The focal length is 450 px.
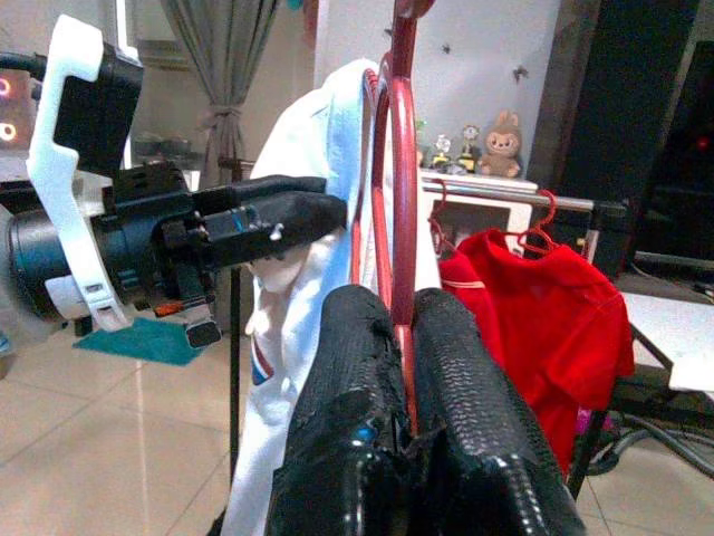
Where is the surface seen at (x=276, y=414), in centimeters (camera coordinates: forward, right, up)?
(31.0, -5.5, -10.6)

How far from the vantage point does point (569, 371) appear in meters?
0.726

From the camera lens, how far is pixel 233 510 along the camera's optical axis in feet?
1.055

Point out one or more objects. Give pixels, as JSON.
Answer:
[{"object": "red hanger", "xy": [398, 201]}]

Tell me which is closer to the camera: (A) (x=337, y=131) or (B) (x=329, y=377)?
(B) (x=329, y=377)

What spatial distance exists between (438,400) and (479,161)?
1487 millimetres

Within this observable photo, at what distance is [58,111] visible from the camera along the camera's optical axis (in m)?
0.144

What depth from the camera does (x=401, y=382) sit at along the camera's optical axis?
2.67 inches

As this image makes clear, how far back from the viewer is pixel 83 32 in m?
0.141

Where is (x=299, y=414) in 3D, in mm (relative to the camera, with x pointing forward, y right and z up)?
(65, -8, -22)

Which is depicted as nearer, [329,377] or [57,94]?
[329,377]

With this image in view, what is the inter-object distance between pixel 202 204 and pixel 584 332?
686 mm

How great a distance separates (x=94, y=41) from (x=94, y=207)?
6.1 centimetres

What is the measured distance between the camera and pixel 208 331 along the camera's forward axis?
19.6cm

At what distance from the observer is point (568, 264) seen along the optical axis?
727 millimetres

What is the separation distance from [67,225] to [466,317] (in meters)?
0.151

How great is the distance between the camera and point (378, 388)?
63 mm

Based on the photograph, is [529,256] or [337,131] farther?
[529,256]
